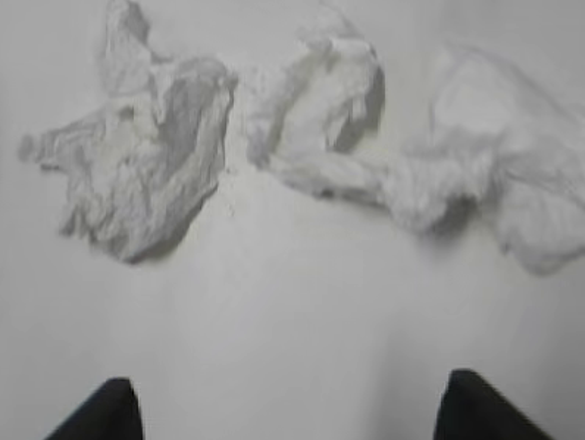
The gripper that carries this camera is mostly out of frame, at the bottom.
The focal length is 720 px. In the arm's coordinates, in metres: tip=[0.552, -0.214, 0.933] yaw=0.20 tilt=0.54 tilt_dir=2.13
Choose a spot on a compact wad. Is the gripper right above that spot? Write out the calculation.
Compact wad: at (140, 156)
Going straight down, the gripper lands at: (361, 386)
Offset right in the image: about -0.079 m
Offset up in the image: about 0.082 m
Image right, in the arm's axes = (cos(yaw), sin(yaw)) = (cos(0.20), sin(0.20)) = (0.980, 0.199)
Image up, in the arm's axes = (-sin(yaw), cos(yaw)) = (-0.199, 0.980)
Move = offset right * image right + offset up * image up = -0.079 * (0.980, 0.199) + 0.082 * (-0.199, 0.980) = (-0.094, 0.065) m
New position = tip + move = (0.552, -0.214) + (-0.094, 0.065) = (0.458, -0.149) m
Distance to move = sqrt((-0.094)^2 + 0.065^2) = 0.114 m
Lined up (within 0.02 m)? 0.114 >= 0.02, so no
